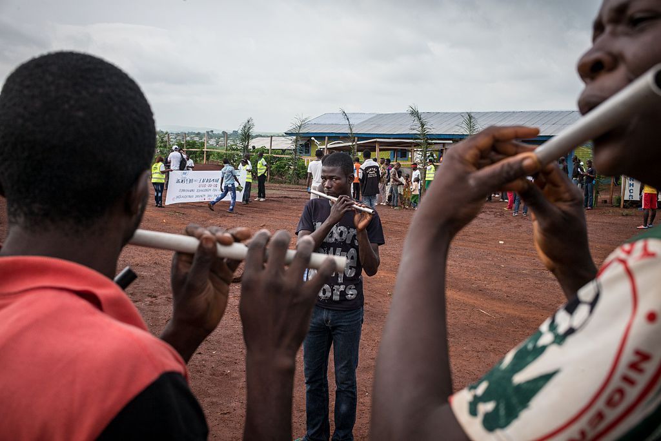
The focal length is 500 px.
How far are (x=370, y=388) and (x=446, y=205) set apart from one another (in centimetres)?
433

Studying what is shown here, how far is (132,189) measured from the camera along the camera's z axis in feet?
4.17

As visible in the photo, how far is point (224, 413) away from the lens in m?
4.58

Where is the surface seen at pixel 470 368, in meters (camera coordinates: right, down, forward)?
(1.57, 1.65, 5.60)

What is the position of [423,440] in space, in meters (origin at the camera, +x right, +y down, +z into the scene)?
(0.18, 0.42, 0.95)

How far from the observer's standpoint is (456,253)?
39.1 ft

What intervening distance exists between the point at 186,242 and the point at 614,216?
20.4m

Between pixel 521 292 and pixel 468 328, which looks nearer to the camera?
pixel 468 328

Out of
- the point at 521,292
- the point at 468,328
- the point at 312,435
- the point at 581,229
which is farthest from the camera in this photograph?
the point at 521,292

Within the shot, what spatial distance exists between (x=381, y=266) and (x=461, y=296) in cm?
220

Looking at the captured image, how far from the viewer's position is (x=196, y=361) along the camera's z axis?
18.1ft

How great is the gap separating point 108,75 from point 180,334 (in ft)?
2.75

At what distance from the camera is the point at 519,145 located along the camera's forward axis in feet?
3.97

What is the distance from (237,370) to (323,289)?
1.98 m

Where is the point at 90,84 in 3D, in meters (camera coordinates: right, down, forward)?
(-0.56, -0.32, 1.16)

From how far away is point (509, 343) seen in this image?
6316 millimetres

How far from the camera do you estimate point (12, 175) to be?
45.3 inches

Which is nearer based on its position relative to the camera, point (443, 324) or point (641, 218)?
point (443, 324)

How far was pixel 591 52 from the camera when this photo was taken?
111cm

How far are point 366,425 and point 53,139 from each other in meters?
4.17

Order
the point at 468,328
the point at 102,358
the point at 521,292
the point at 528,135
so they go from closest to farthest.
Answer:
the point at 102,358, the point at 528,135, the point at 468,328, the point at 521,292

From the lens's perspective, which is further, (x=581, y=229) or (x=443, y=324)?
(x=581, y=229)

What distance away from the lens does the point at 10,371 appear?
96 centimetres
